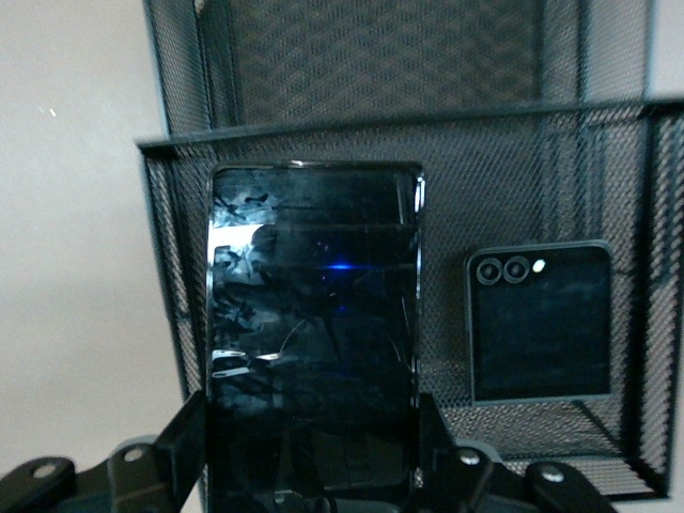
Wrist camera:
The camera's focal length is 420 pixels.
- How far is pixel 57,328 beyond pixel 636,217 as seen from the camera?
- 156 millimetres
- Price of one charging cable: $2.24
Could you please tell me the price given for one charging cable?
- The price given for one charging cable is $2.24.
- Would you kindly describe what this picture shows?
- A black gripper is at a large glossy black device in front of a dark mesh basket, with a smaller dark phone to its right.
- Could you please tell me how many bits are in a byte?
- Eight bits
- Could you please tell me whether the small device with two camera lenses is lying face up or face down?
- It is lying face down, with its camera side showing.
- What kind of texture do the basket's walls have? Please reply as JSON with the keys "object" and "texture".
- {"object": "basket", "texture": "mesh"}
- Let me know how far beyond the long slim black slab phone located at 313,332 pixel 563,150 sits along the viewing direction.
- 111 millimetres
- From the camera's point of view, is pixel 639,339 more than 120 millimetres away?
- yes
- I want to know how far pixel 465,450 is from the camera.
- 111 millimetres
